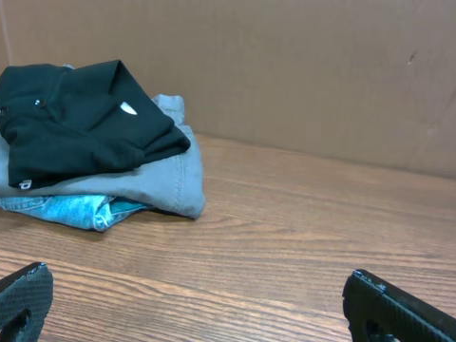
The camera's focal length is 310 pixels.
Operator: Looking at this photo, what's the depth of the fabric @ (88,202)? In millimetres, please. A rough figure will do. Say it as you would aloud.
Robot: Three hundred twenty-three millimetres.
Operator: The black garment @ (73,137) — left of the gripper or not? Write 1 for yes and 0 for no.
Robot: 1
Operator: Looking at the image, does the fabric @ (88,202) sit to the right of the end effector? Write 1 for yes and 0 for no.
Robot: 0
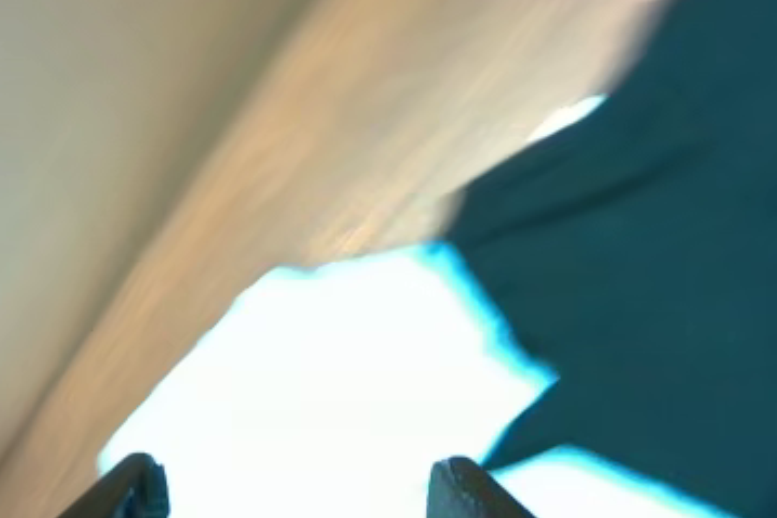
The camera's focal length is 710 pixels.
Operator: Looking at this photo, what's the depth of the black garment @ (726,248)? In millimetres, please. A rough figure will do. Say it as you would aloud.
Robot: Three hundred sixty-two millimetres.
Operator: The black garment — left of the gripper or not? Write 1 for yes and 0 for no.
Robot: 0
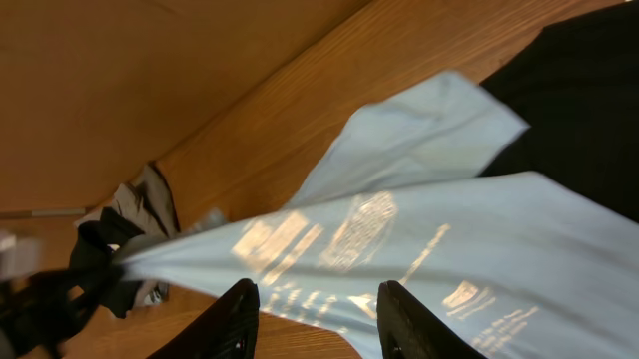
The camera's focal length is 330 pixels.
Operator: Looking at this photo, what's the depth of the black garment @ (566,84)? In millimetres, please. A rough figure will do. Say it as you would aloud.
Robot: Three hundred sixty-five millimetres.
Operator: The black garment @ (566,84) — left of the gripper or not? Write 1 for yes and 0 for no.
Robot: 0
